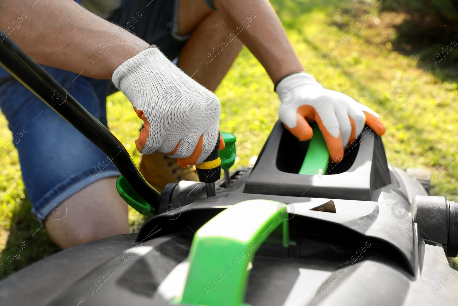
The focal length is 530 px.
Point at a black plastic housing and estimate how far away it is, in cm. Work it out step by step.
Position in the image: (331, 184)
Edges: (253, 169), (388, 170)
Size in the image = √((388 − 253)² + (170 − 169)²) = 135 px
Real size ≈ 17.8 cm
Depth = focal length × real size ÷ size in the image = 530 × 17.8 ÷ 135 = 69.9 cm
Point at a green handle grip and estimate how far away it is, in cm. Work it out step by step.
Position in the image: (316, 155)
Edges: (312, 175), (319, 128)
Size in the image = √((319 − 312)² + (175 − 128)²) = 48 px
Real size ≈ 6.6 cm
Depth = focal length × real size ÷ size in the image = 530 × 6.6 ÷ 48 = 72.9 cm
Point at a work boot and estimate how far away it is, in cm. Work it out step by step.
Position in the image: (164, 170)
Edges: (138, 165), (198, 178)
Size in the image = √((198 − 138)² + (178 − 165)²) = 61 px
Real size ≈ 11.1 cm
Depth = focal length × real size ÷ size in the image = 530 × 11.1 ÷ 61 = 96.4 cm
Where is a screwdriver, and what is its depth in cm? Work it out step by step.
Position in the image: (210, 169)
Edges: (206, 195), (218, 131)
Size in the image = √((218 − 206)² + (195 − 131)²) = 65 px
Real size ≈ 8.1 cm
Depth = focal length × real size ÷ size in the image = 530 × 8.1 ÷ 65 = 66.0 cm
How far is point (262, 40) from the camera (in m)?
0.862
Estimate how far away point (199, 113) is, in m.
0.640
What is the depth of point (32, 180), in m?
0.858
